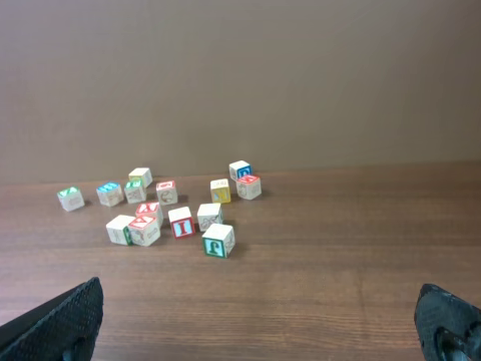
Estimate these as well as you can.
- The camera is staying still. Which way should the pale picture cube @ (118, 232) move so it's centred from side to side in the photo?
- Right
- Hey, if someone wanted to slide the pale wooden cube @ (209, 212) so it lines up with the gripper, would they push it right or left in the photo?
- Right
